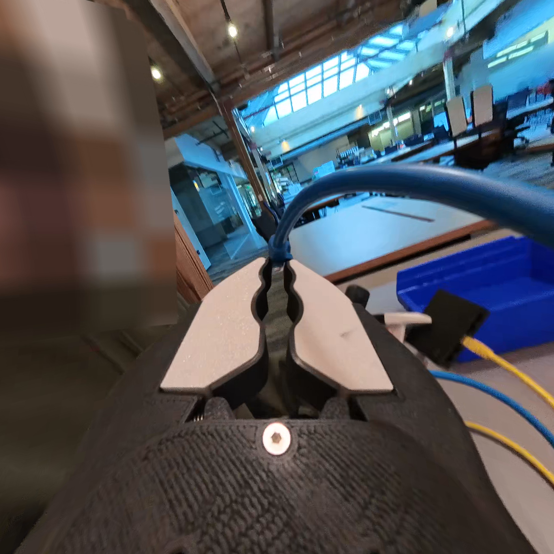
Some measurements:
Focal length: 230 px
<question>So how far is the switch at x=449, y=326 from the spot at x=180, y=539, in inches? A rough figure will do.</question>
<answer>around 13 inches</answer>
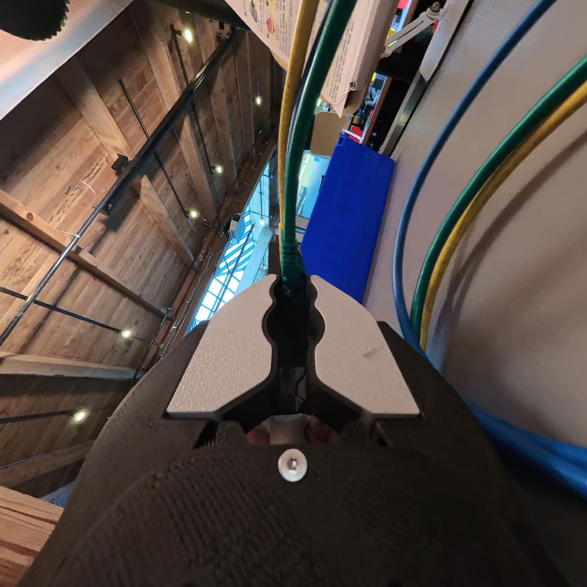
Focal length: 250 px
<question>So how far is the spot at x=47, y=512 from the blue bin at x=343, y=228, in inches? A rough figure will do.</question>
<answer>around 39 inches</answer>
